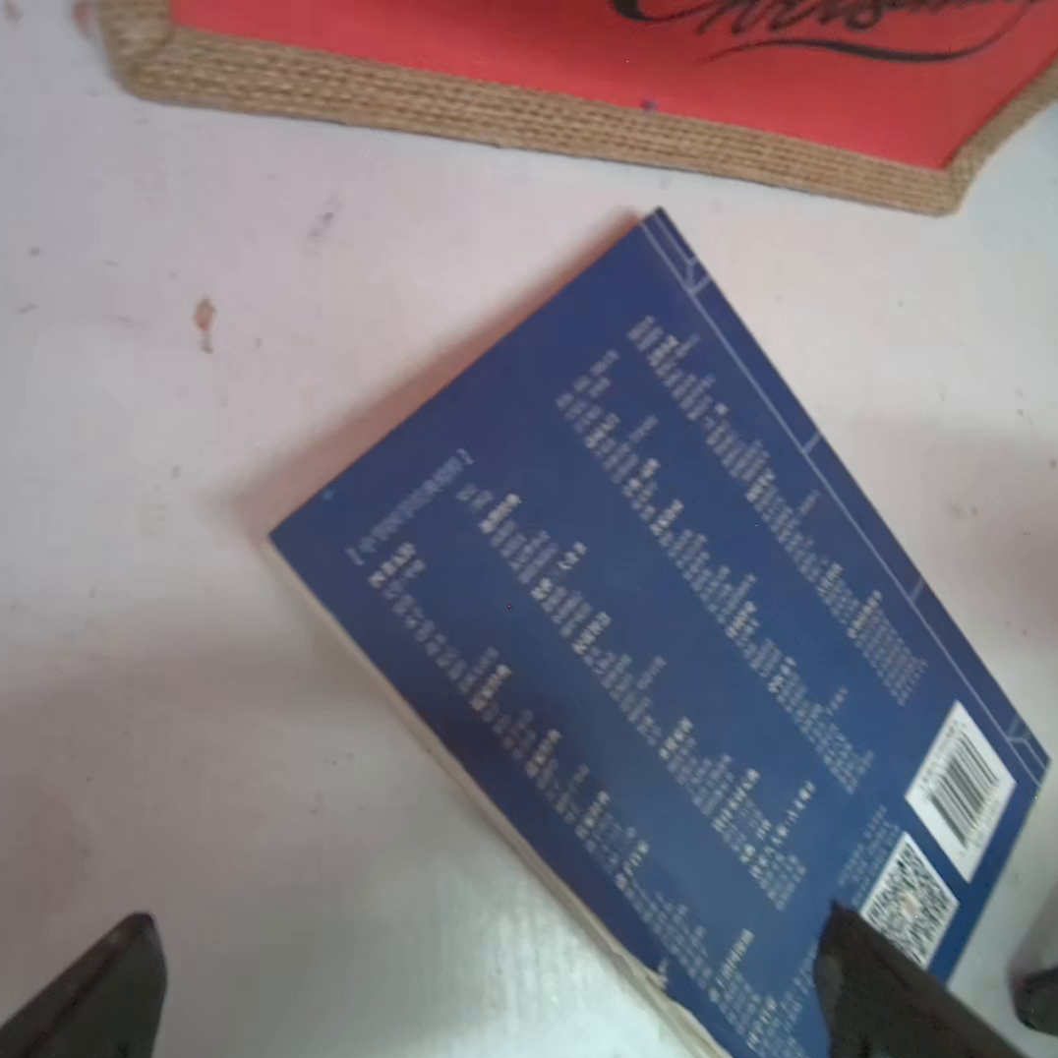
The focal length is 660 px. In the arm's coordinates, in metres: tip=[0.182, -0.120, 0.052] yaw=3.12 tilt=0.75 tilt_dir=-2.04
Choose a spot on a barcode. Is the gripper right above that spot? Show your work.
Barcode: pixel (962, 789)
Where the gripper would land: (406, 885)
Error right in the picture ≈ 0.154 m
Error up in the picture ≈ 0.012 m
Picture right, in the arm's axes = (cos(yaw), sin(yaw)) = (cos(3.12), sin(3.12)) = (-1.000, 0.022)
Picture up, in the arm's axes = (-sin(yaw), cos(yaw)) = (-0.022, -1.000)
Move = error right × picture right + error up × picture up = 0.154 × (-1.000, 0.022) + 0.012 × (-0.022, -1.000) = (-0.154, -0.009) m
Target = tip + move = (0.182, -0.120) + (-0.154, -0.009) = (0.028, -0.129) m
Length of the move = √((-0.154)² + (-0.009)²) = 0.154 m
Lined up (within 0.02 m)? 0.154 ≥ 0.02, so no
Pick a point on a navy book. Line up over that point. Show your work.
Navy book: pixel (653, 628)
Where the gripper would land: (406, 885)
Error right in the picture ≈ 0.056 m
Error up in the picture ≈ 0.049 m
Picture right, in the arm's axes = (cos(yaw), sin(yaw)) = (cos(3.12), sin(3.12)) = (-1.000, 0.022)
Picture up, in the arm's axes = (-sin(yaw), cos(yaw)) = (-0.022, -1.000)
Move = error right × picture right + error up × picture up = 0.056 × (-1.000, 0.022) + 0.049 × (-0.022, -1.000) = (-0.057, -0.048) m
Target = tip + move = (0.182, -0.120) + (-0.057, -0.048) = (0.125, -0.168) m
Length of the move = √((-0.057)² + (-0.048)²) = 0.075 m
Lined up to begin with (within 0.02 m)? 0.075 ≥ 0.02, so no
